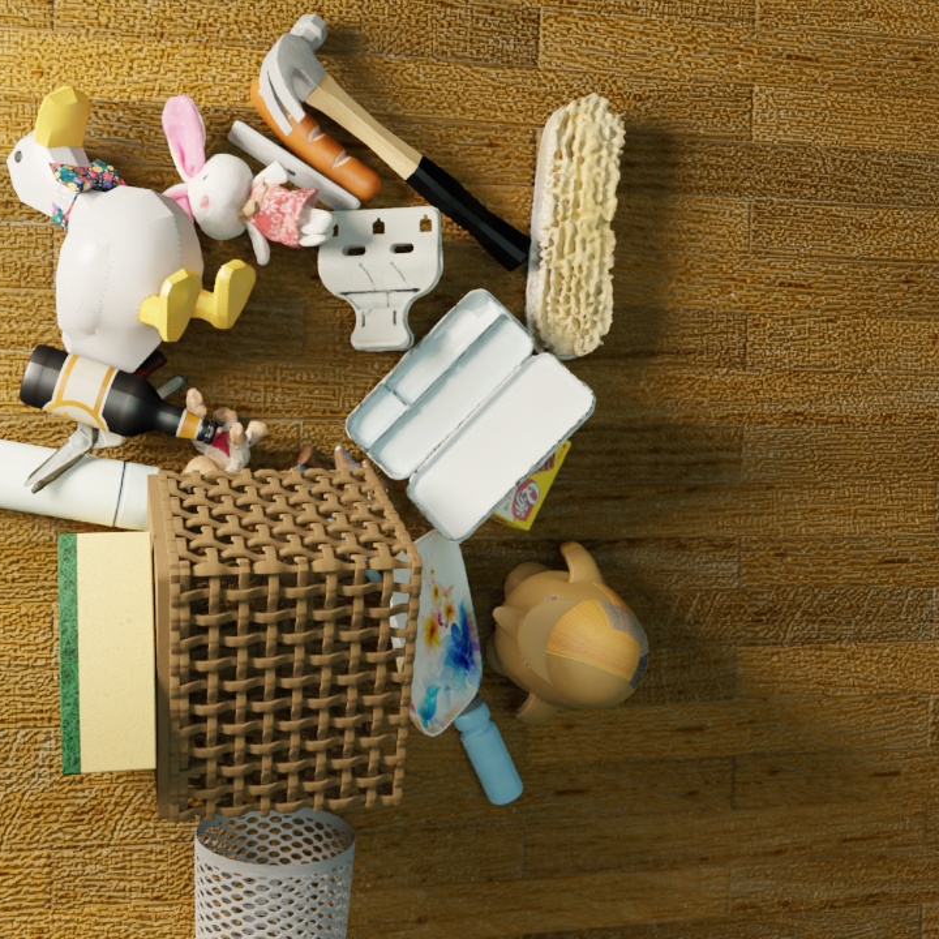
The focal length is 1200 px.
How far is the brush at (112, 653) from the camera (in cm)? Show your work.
Edges: (103, 531), (109, 771)
True size across the view ~ 21.7 cm
Size in pixels = sqrt((109 - 103)**2 + (771 - 531)**2) = 240 px
Depth = focal length * true size / size in pixels = 1200 * 21.7 / 240 = 108.5 cm
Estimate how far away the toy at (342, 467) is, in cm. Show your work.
Edges: (296, 457), (391, 503)
True size across the view ~ 10.8 cm
Size in pixels = sqrt((391 - 296)**2 + (503 - 457)**2) = 106 px
Depth = focal length * true size / size in pixels = 1200 * 10.8 / 106 = 122.3 cm
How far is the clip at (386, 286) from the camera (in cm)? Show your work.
Edges: (379, 208), (379, 352)
True size across the view ~ 14.5 cm
Size in pixels = 352 - 208 = 144 px
Depth = focal length * true size / size in pixels = 1200 * 14.5 / 144 = 120.8 cm
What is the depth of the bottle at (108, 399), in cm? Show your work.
Edges: (25, 370), (215, 435)
True size across the view ~ 18.8 cm
Size in pixels = sqrt((215 - 25)**2 + (435 - 370)**2) = 201 px
Depth = focal length * true size / size in pixels = 1200 * 18.8 / 201 = 112.2 cm
